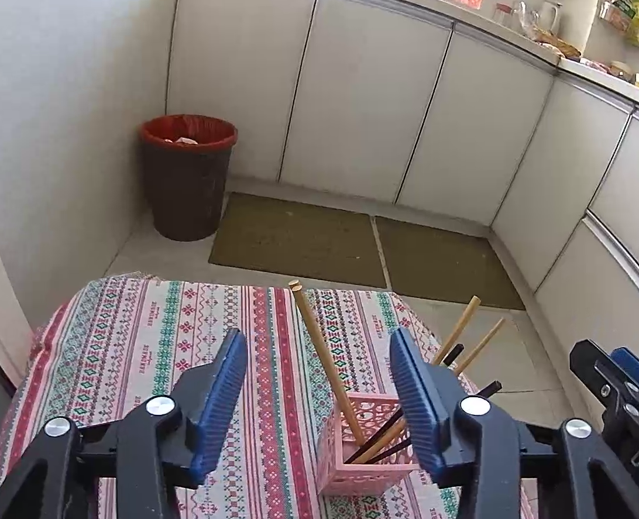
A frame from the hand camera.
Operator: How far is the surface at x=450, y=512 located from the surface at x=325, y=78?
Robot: 40.7 in
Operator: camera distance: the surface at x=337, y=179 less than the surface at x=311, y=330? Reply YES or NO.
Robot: NO
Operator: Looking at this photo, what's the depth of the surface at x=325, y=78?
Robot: 37.3 in
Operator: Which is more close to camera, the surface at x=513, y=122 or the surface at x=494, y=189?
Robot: the surface at x=513, y=122
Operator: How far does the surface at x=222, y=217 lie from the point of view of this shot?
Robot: 43.0 in
